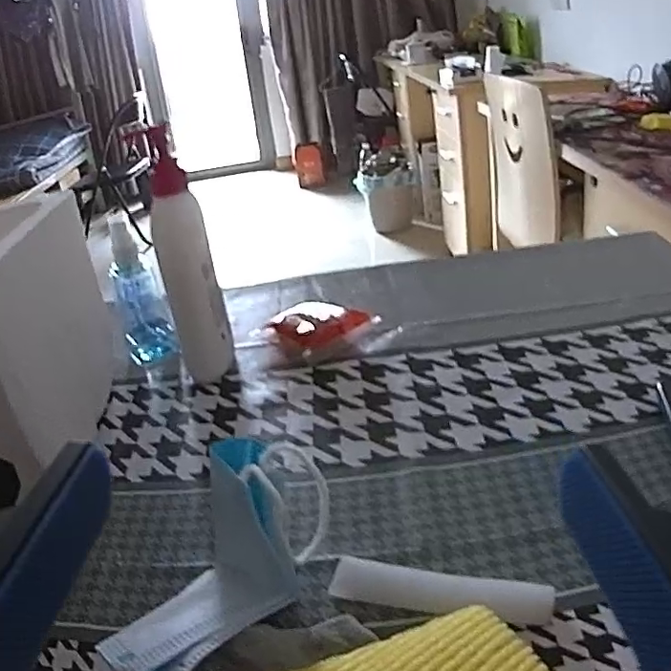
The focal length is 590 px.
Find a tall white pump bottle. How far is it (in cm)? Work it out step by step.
Location: (190, 266)
Endpoints: (152, 127), (215, 383)
Size in pixels = √((215 - 152)² + (383 - 127)²) = 264 px
True size ≈ 19.7 cm
Distance from the camera = focal length × true size / size in pixels = 590 × 19.7 / 264 = 44.0 cm
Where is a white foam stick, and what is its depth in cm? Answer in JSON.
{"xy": [443, 591], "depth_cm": 24.3}
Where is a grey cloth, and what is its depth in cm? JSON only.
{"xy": [295, 648], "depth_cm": 22.6}
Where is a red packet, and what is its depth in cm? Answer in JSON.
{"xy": [319, 328], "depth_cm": 45.0}
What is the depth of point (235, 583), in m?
0.264
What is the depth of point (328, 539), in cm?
29.5
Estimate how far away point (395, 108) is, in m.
3.090
